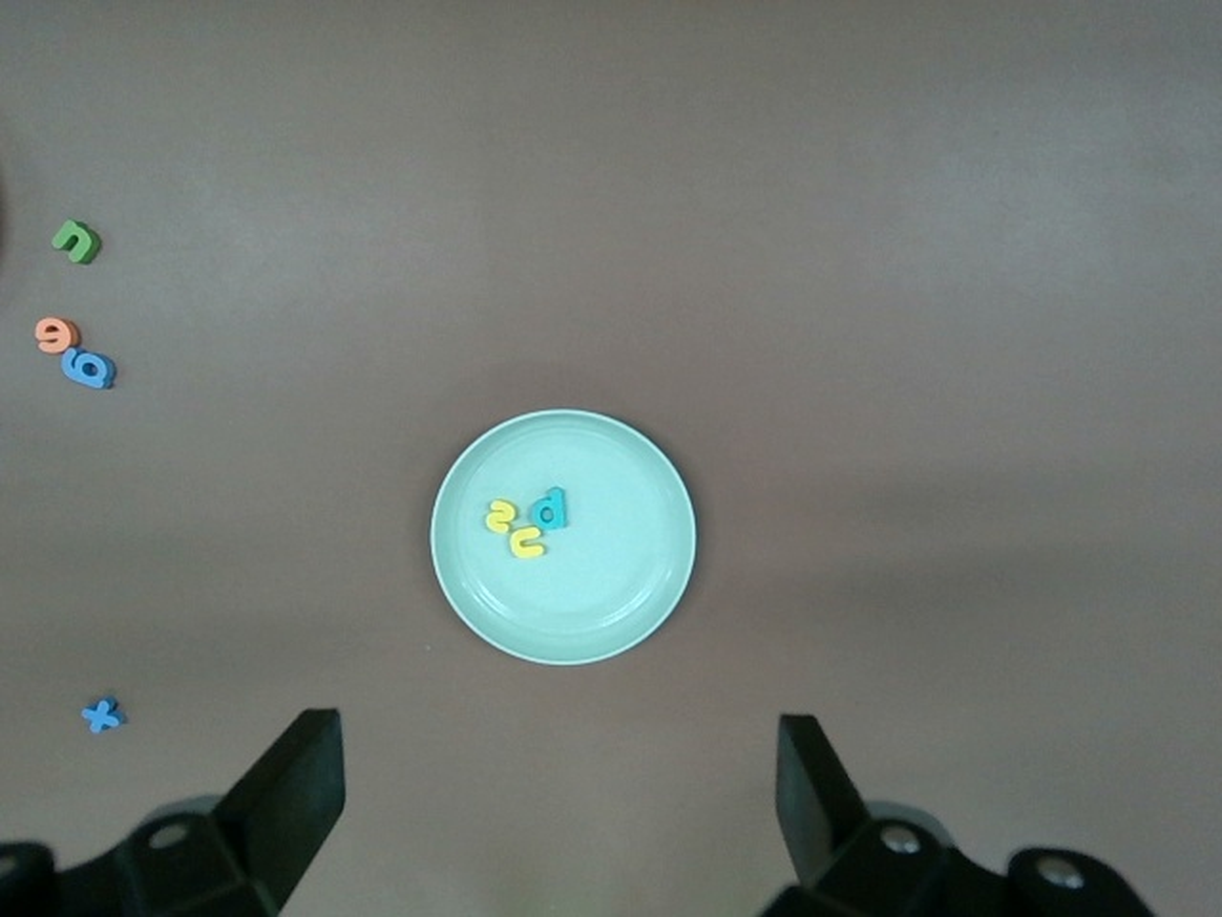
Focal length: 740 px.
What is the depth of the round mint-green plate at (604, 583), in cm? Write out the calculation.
True size: about 19.9 cm
Opposite edges: (432, 536), (695, 536)
Size in pixels = 695 - 432 = 263 px
Depth = focal length * true size / size in pixels = 740 * 19.9 / 263 = 56.0 cm
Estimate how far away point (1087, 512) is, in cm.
58.2
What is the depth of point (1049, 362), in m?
0.56
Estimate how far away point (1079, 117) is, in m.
0.53
